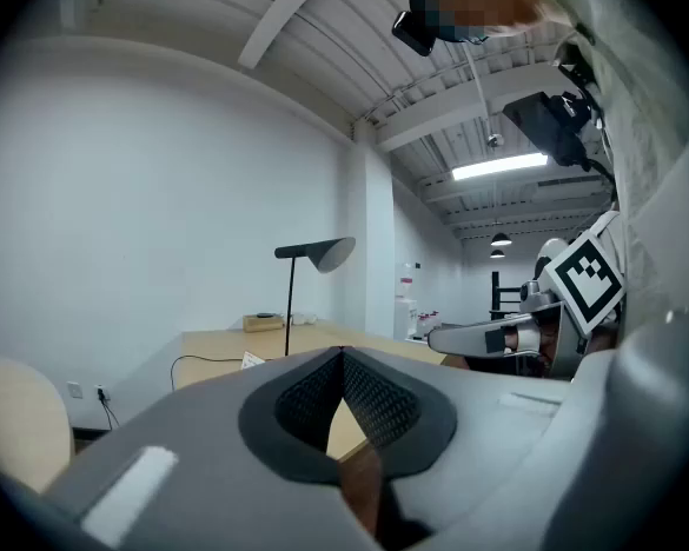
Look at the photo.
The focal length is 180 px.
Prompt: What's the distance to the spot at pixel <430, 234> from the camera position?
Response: 3.63m.

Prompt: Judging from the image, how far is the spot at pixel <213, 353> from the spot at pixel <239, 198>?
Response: 0.92m.

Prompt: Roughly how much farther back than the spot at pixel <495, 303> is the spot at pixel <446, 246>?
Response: 1.43m.

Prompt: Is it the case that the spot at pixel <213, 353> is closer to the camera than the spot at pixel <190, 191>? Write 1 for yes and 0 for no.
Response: 1

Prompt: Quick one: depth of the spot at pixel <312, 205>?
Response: 1.41m.

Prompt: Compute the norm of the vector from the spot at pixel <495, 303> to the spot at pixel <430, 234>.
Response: 2.06m.

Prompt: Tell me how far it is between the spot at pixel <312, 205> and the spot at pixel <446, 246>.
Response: 4.50m.

